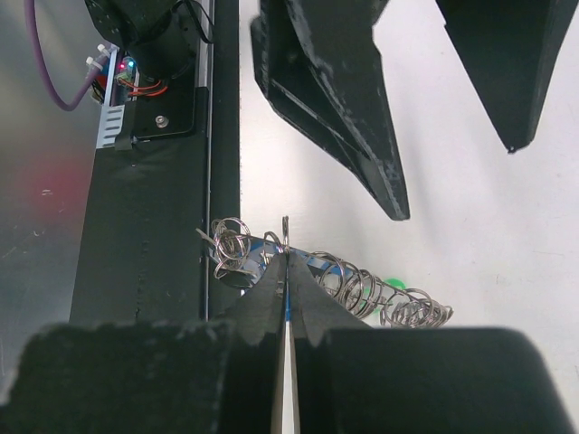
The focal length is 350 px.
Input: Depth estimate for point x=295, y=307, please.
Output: 9.1 centimetres
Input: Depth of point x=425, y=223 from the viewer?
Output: 32.2 centimetres
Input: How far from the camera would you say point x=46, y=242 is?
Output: 36.1 centimetres
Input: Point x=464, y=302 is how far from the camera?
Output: 29.6 centimetres
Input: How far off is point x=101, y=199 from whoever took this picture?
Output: 36.9 centimetres
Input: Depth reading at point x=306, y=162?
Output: 35.9 centimetres
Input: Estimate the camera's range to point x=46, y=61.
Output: 45.6 centimetres
